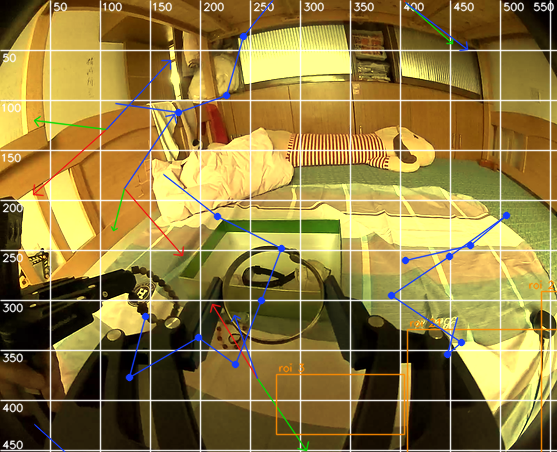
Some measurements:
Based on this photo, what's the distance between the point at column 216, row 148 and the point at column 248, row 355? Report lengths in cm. 79.2
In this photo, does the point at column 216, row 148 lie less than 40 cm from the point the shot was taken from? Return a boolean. False
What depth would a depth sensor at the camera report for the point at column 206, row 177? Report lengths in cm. 74.5
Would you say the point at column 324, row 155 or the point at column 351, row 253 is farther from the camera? point at column 324, row 155
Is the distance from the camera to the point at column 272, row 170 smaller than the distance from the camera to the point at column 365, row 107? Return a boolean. True
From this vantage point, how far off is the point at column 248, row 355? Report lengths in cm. 27.4
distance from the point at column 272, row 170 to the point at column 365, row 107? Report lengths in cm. 78.9
